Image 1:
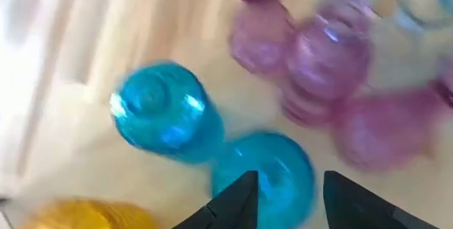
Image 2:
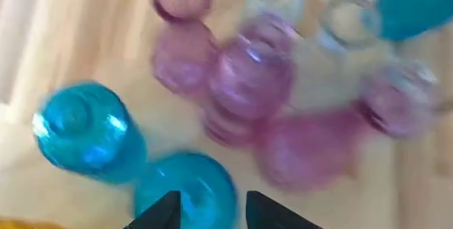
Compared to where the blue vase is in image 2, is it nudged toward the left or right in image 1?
right

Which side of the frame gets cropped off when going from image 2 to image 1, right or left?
right

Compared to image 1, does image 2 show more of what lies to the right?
yes

